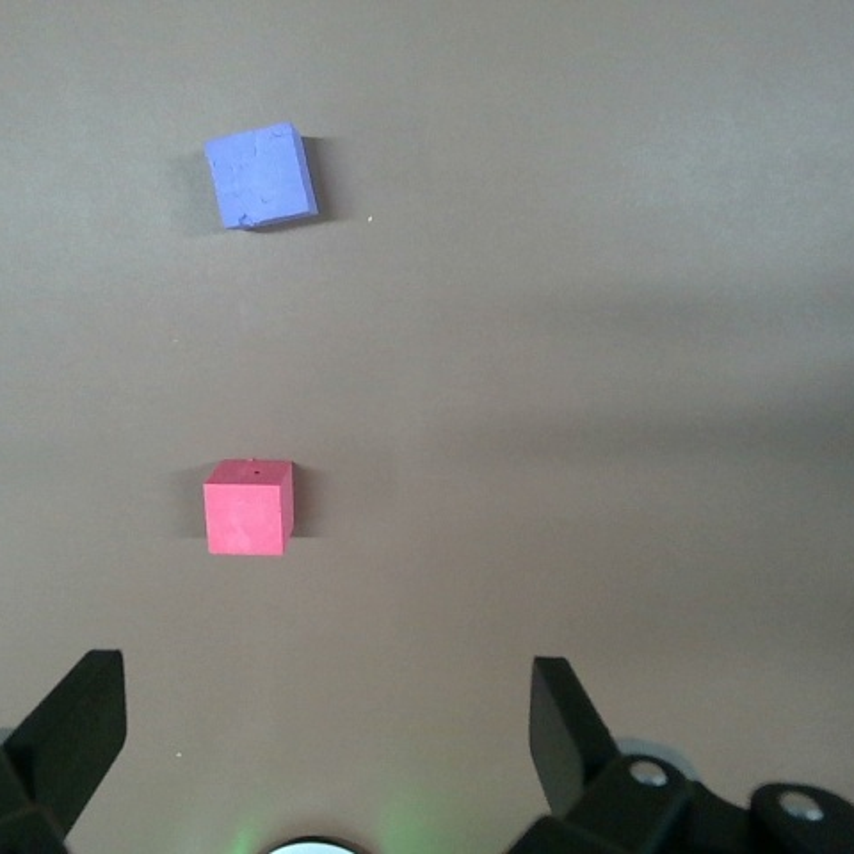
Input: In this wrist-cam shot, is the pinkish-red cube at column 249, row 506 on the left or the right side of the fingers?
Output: left
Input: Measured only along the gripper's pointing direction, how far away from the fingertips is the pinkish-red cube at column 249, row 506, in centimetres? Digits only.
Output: 37
